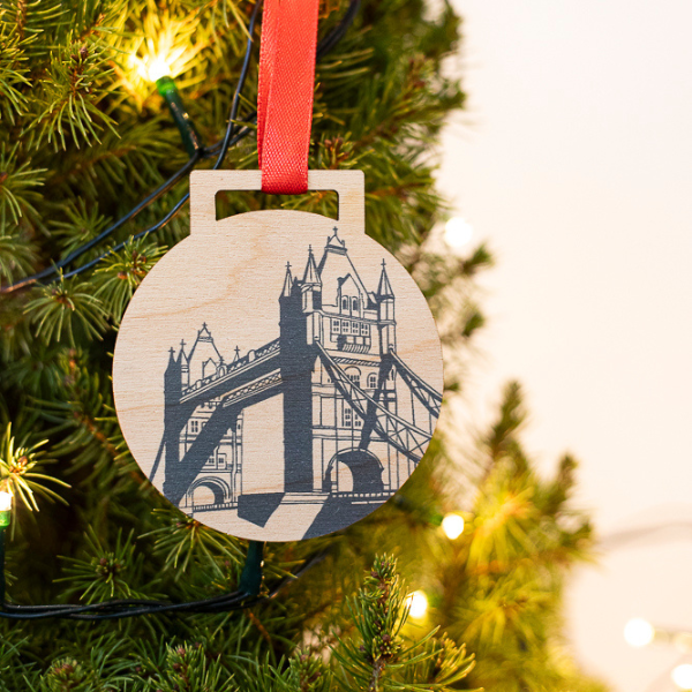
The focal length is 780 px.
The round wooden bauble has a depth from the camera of 19 cm.
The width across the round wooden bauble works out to 8 cm.
